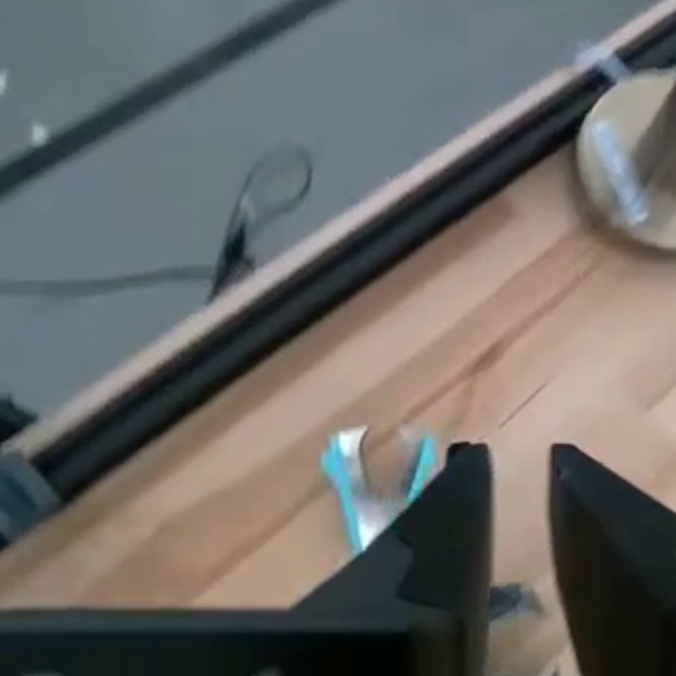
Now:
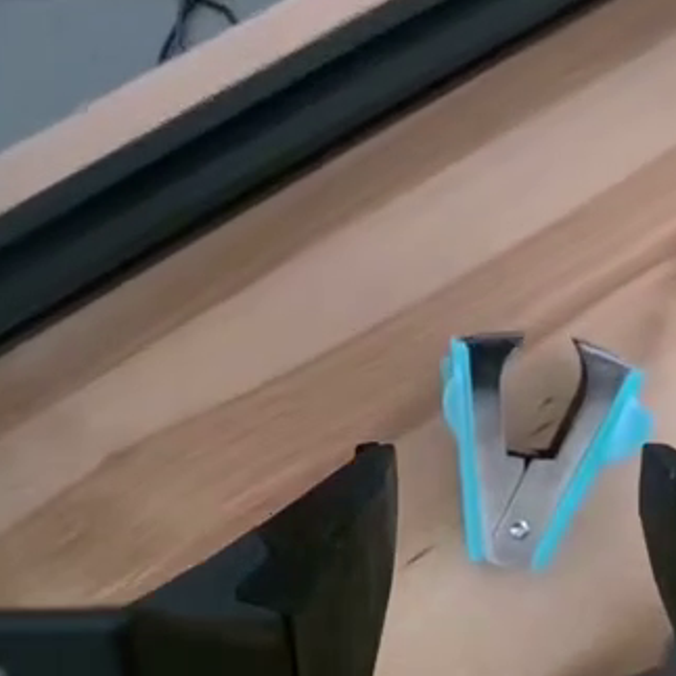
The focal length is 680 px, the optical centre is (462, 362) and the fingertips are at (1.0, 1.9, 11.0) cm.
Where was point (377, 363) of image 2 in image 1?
[300, 460]
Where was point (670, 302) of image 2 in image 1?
[469, 402]
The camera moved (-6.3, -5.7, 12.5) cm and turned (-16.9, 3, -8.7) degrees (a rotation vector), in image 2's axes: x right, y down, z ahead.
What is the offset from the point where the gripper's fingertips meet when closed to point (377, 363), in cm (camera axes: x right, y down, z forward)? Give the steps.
In image 1: (300, 460)
Lens distortion: small
Corrected for the turn = (300, 460) rotated by (16.9, -3, 8.7) degrees = (263, 229)
Disparity in y = 229 − 363 = -134 px
Pixels from centre = 229 − 362 = -133 px
Depth = (focal length × move down − pixels from centre × move ahead) / disparity = (680 × (-5.7) − (-133) × 12.5) / (-134) = (-3876 − (-1662.5)) / (-134) = -2213.5 / (-134) = 16.5 cm
Right of the camera = (x − centre x) × depth / focal length = (377 − 462) × 16.5 / 680 = -2.1 cm
Down from the camera = (y − centre y) × depth / focal length = (363 − 362) × 16.5 / 680 = 0.0 cm
Offset = (right, down, depth) − fingertips = (-2.1, 0.0, 16.5) − (1.0, 1.9, 11.0) = (-3.1, -1.9, 5.5) cm
Between the fingers? no
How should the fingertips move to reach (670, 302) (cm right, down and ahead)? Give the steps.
In image 1: (469, 402)
Lens distortion: small
Corrected for the turn = (469, 402) rotated by (16.9, -3, 8.7) degrees = (442, 197)
Disparity in x = 442 − 670 = -228 px
Pixels from centre = 442 − 462 = -20 px
Depth = (focal length × move right − pixels from centre × move ahead) / disparity = (680 × (-6.3) − (-20) × 12.5) / (-228) = (-4284 − (-250)) / (-228) = -4034 / (-228) = 17.7 cm
Right of the camera = (x − centre x) × depth / focal length = (670 − 462) × 17.7 / 680 = 5.4 cm
Down from the camera = (y − centre y) × depth / focal length = (302 − 362) × 17.7 / 680 = -1.6 cm
Offset = (right, down, depth) − fingertips = (5.4, -1.6, 17.7) − (1.0, 1.9, 11.0) = (4.4, -3.5, 6.7) cm
Between the fingers? no
